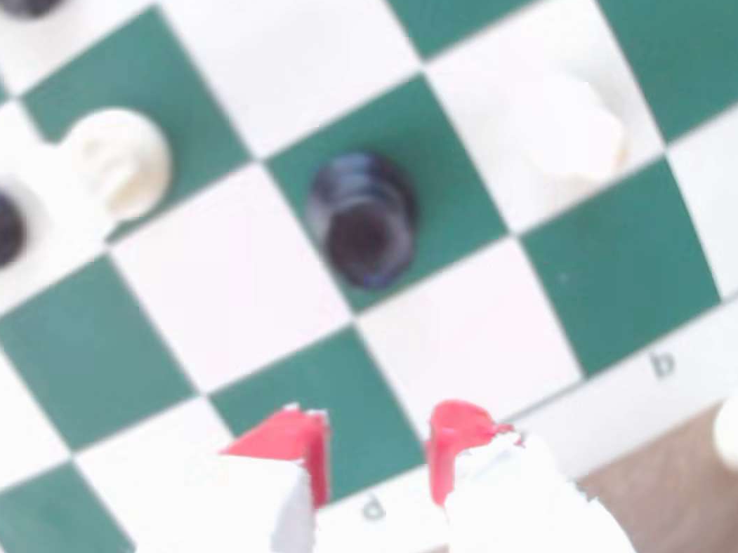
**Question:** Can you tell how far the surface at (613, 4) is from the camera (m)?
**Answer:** 0.154

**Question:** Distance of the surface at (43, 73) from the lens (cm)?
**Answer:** 15.5

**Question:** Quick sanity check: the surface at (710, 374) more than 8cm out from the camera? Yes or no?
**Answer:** Yes

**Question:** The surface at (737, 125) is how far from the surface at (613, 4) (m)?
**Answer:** 0.037

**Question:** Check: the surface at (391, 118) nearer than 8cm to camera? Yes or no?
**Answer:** No

